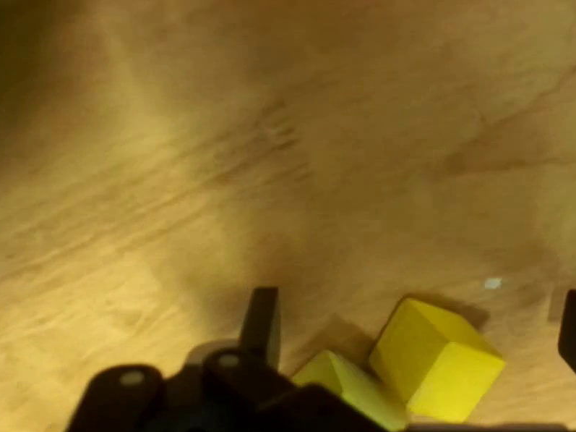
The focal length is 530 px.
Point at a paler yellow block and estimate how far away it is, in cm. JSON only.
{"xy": [361, 394], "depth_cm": 15.7}
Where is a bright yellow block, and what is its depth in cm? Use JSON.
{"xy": [437, 362], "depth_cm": 15.0}
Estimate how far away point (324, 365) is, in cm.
16.4
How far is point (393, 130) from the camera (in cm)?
13.7
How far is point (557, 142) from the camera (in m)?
0.141
